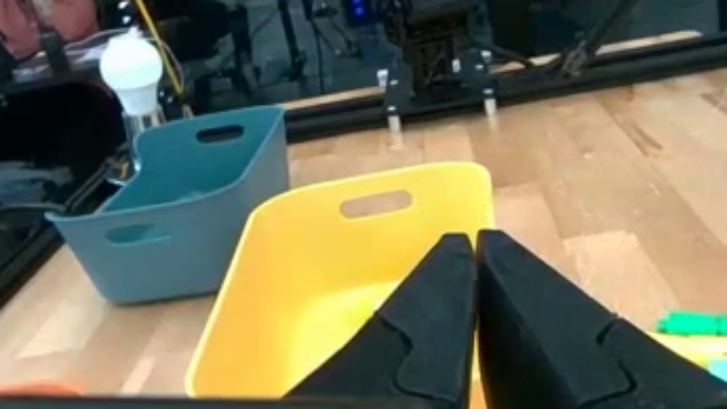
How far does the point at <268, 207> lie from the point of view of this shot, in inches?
It's 16.5 in away.
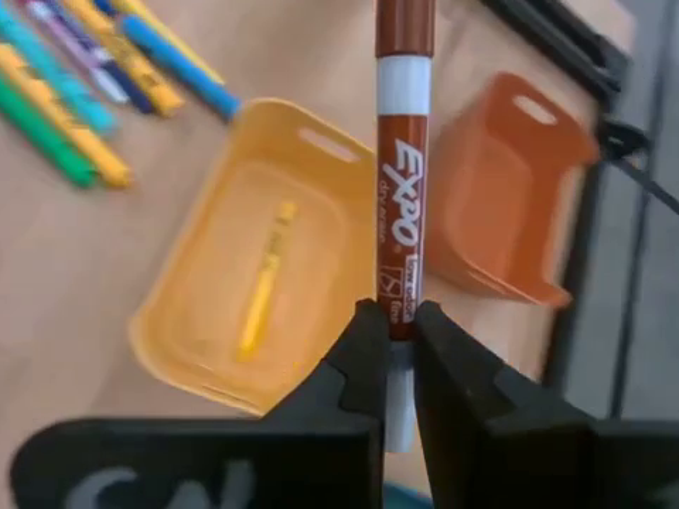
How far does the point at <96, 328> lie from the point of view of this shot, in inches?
It's 12.6 in away.
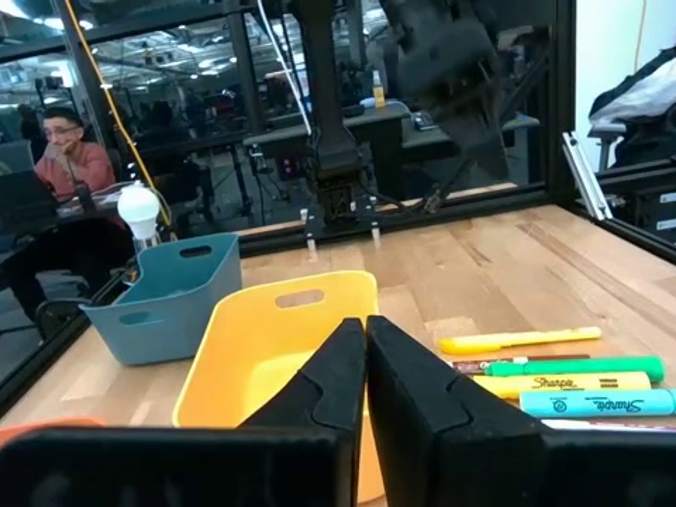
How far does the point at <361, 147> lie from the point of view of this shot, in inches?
It's 29.3 in away.
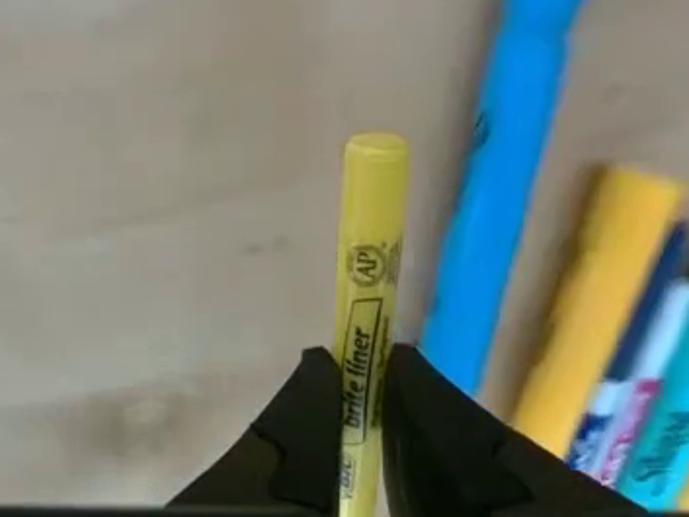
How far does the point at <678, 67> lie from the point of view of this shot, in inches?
It's 6.4 in away.
